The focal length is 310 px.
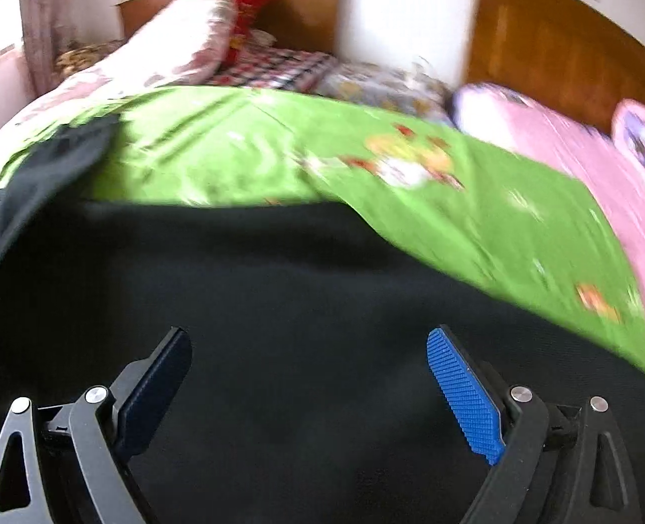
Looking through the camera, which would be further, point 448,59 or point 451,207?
point 448,59

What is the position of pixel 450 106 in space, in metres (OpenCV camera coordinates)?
(0.545, -0.645, 1.098)

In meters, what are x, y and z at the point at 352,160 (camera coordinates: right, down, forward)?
(0.031, -0.101, 0.298)

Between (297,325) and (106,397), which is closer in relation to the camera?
(106,397)

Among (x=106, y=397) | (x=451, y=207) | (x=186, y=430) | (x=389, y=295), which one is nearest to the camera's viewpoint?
(x=106, y=397)

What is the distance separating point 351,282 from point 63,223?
237 millimetres

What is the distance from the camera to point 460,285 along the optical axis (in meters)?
0.176

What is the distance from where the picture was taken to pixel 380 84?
3.478ft

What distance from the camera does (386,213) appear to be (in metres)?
0.249

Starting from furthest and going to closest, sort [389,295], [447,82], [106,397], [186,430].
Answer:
[447,82], [389,295], [186,430], [106,397]

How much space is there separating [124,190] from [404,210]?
0.867 feet

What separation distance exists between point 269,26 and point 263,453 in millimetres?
1682

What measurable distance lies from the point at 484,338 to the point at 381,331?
0.061 m

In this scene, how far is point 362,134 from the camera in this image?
0.339m

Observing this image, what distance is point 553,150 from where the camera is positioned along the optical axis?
2.054ft

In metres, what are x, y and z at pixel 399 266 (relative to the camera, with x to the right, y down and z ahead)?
(0.047, 0.003, 0.185)

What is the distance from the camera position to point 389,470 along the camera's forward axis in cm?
11.9

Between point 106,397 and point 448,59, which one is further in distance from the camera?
point 448,59

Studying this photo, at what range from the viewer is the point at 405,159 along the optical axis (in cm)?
30.9

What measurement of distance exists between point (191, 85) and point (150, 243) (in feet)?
3.119

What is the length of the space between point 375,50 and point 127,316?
1.535 meters

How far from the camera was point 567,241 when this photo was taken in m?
0.250

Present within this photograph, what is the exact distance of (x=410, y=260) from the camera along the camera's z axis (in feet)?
0.620
